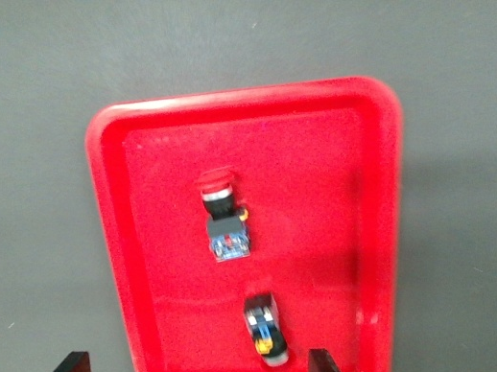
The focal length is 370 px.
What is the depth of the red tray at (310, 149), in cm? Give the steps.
Real size ≈ 26.3 cm
Opposite edges: (113, 269), (395, 237)
Size in pixels = √((395 − 113)² + (269 − 237)²) = 284 px
Depth = focal length × real size ÷ size in pixels = 370 × 26.3 ÷ 284 = 34.3 cm
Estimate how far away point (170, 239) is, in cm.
37.1
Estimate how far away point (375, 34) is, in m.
0.294
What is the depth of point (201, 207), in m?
0.356
